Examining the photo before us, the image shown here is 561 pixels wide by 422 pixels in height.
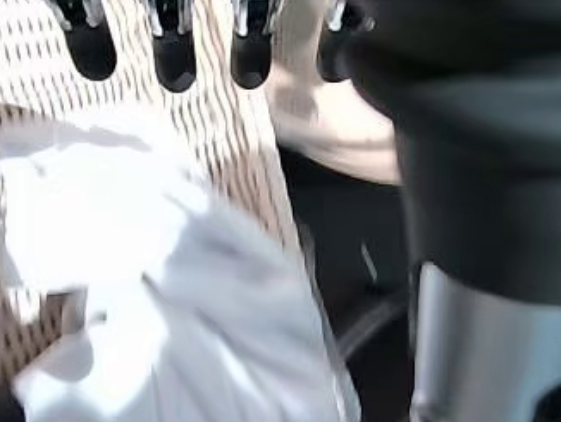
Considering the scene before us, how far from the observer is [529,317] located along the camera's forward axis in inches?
3.15

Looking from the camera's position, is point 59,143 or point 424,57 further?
point 59,143

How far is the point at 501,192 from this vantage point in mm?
72

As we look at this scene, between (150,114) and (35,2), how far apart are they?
0.231 feet

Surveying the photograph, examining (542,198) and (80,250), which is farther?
(80,250)

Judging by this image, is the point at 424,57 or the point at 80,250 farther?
the point at 80,250

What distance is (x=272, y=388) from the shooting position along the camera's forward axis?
0.26 meters

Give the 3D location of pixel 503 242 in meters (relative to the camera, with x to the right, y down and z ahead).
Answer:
(0.028, 0.004, 0.075)

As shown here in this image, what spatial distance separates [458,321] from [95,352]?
0.549 feet

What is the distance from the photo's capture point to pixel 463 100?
2.63 inches

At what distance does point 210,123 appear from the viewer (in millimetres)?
277

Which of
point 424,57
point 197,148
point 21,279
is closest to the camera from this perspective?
point 424,57

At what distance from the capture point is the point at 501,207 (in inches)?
2.88

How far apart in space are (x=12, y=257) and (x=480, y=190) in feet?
0.63

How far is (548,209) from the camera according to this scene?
0.07m

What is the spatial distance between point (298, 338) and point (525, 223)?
20.4 centimetres

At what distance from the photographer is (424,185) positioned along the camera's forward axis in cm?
7.8

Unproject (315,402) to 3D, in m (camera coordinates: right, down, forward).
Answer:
(0.016, 0.093, 0.266)

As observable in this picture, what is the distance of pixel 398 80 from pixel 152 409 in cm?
19.1

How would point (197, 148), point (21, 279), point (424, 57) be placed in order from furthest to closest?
point (197, 148)
point (21, 279)
point (424, 57)

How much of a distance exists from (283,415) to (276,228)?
0.10m

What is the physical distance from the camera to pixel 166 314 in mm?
236

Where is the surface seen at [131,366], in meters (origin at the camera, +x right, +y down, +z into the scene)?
(-0.063, 0.066, 0.219)
